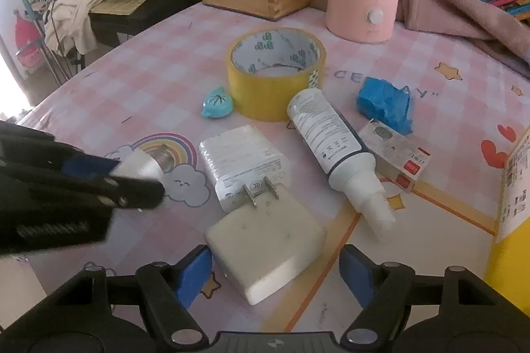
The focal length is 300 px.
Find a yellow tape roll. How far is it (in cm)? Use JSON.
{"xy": [273, 64], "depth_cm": 28.0}
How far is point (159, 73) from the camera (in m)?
0.287
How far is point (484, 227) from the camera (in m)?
0.172
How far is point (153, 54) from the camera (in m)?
0.315
